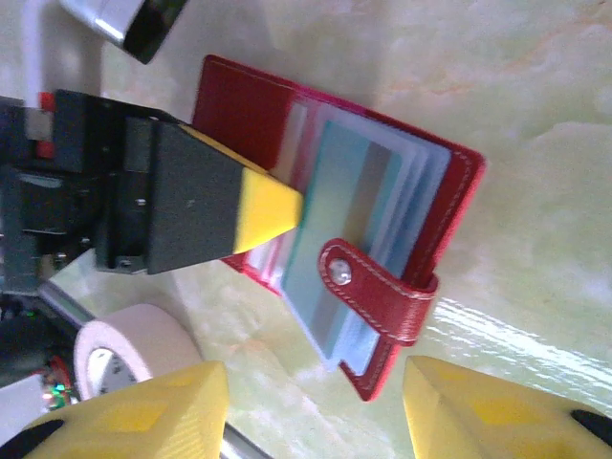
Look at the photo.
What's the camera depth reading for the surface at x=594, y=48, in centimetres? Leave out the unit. 11.3
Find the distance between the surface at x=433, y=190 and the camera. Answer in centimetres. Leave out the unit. 12.0
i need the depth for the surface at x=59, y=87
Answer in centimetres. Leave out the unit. 12.9
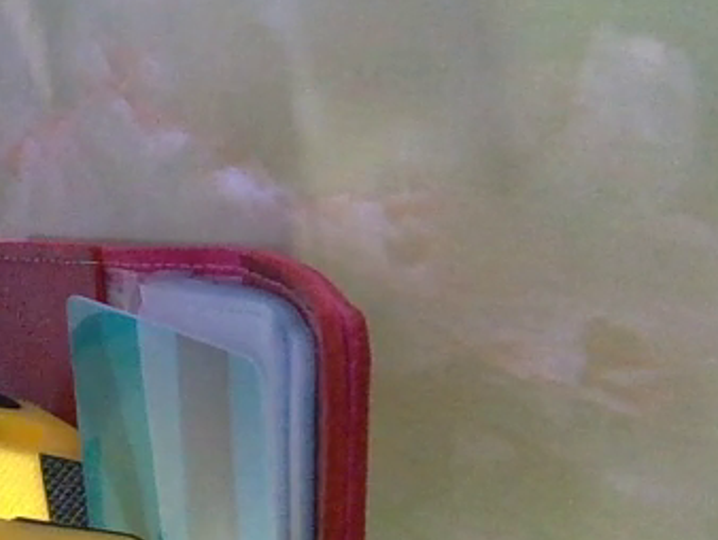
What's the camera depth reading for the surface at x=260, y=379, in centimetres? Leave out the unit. 9.6
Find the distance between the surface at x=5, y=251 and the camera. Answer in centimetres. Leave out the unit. 17.5
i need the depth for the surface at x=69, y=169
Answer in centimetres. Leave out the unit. 15.8
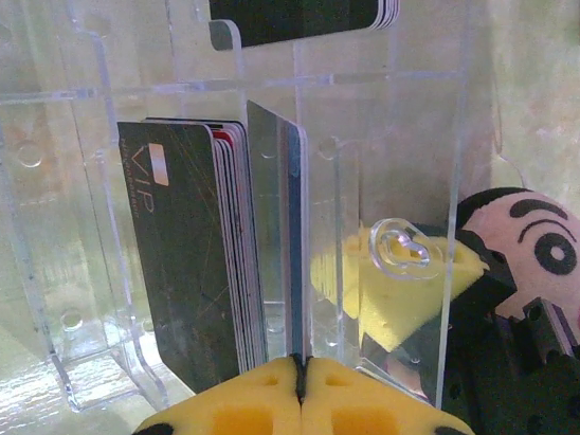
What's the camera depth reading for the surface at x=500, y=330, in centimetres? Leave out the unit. 16.1
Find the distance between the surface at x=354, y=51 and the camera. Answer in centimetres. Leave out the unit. 19.6
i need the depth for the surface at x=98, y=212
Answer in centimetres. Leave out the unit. 15.4
